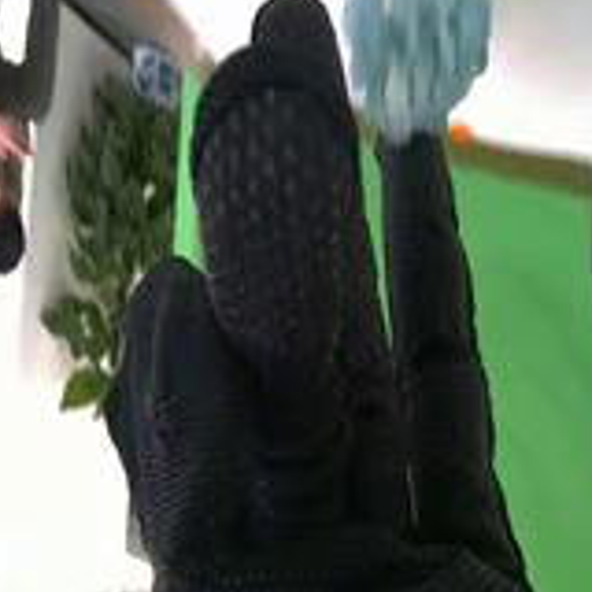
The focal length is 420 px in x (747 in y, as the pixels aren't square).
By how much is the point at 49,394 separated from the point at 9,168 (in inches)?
34.78

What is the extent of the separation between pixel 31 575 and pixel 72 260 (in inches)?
41.48

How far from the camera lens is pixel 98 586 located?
296.9cm

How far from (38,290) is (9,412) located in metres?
0.399

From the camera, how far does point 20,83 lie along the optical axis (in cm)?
196.6

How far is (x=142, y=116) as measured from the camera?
8.829ft

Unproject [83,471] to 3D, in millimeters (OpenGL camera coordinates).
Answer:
(-1353, -637, -2783)

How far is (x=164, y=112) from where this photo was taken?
2.737 metres

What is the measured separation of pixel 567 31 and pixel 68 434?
298.4 centimetres

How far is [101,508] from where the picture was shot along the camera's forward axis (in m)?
2.929

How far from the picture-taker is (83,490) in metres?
2.793

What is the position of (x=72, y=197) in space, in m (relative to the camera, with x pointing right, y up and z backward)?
(-1.312, 0.323, -2.617)

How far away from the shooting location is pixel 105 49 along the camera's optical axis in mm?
2731

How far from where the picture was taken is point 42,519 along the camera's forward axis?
2570mm
